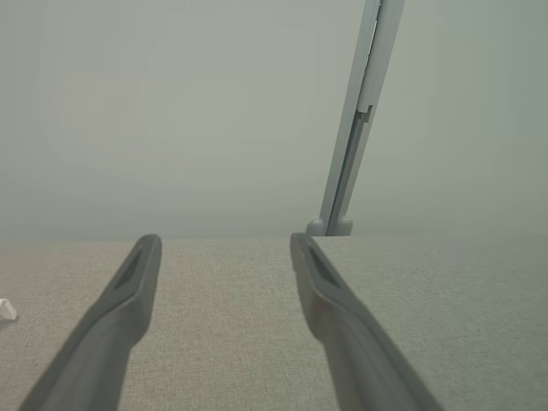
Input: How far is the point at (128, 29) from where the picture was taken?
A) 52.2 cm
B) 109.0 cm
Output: A
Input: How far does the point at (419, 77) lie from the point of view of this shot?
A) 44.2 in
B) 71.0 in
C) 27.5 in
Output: C
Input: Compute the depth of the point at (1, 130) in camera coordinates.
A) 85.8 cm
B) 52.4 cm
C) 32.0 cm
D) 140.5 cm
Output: B
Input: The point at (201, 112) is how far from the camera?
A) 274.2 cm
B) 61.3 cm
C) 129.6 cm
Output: B
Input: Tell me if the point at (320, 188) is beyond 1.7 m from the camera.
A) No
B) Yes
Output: A
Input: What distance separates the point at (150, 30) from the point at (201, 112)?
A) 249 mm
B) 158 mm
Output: B
